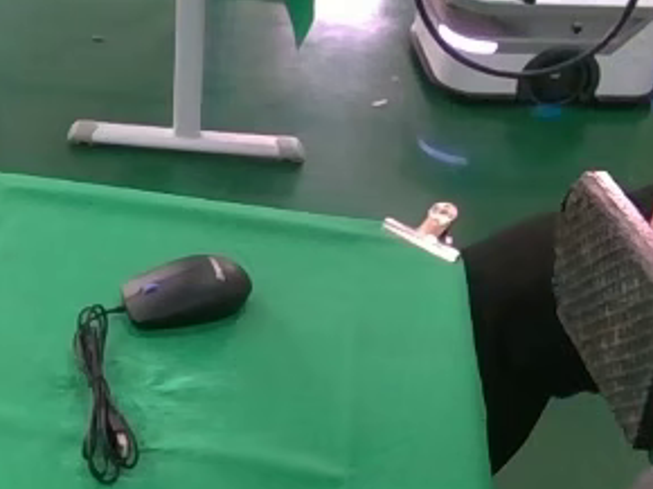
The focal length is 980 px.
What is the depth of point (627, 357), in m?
0.131
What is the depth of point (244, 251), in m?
0.858
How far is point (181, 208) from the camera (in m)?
0.899
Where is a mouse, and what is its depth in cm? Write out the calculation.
Location: (192, 291)
Edges: (125, 304), (249, 279)
Size in pixels = sqrt((249 - 125)^2 + (304 - 279)^2) = 126 px
True size: about 10.1 cm
Depth = focal length * true size / size in pixels = 980 * 10.1 / 126 = 78.6 cm
